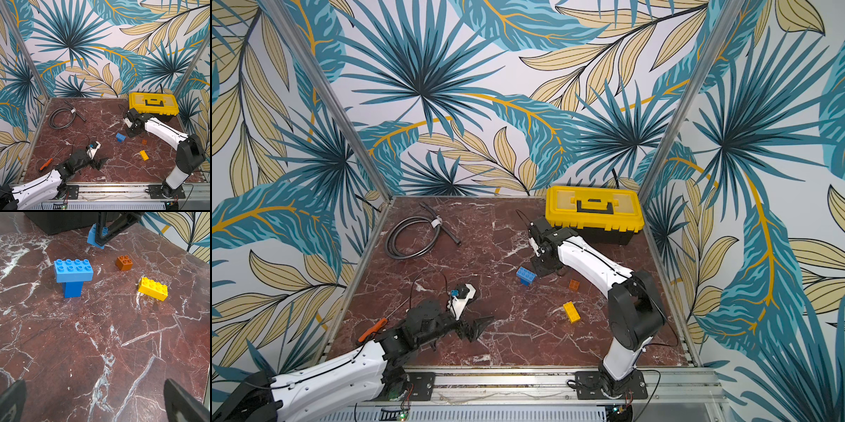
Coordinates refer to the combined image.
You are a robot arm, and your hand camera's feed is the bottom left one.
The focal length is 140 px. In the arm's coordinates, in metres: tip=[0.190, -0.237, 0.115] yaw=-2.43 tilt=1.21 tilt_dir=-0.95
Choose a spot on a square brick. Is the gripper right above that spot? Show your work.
Square brick: pixel (72, 288)
Where the gripper would land: (73, 408)
Error right in the picture ~ -0.021 m
Error up in the picture ~ 0.172 m
Picture right, in the arm's axes = (cos(yaw), sin(yaw)) = (cos(-2.43), sin(-2.43)) = (-0.757, -0.653)
Picture up, in the arm's axes = (-sin(yaw), cos(yaw)) = (0.653, -0.757)
Move = error right * picture right + error up * picture up = -0.021 * (-0.757, -0.653) + 0.172 * (0.653, -0.757) = (0.128, -0.116) m
New position = tip + move = (0.190, -0.237) + (0.128, -0.116) = (0.318, -0.353) m
Length of the move = sqrt(0.128**2 + (-0.116)**2) = 0.173 m
Lined up (within 0.02 m)? 0.173 >= 0.02, so no
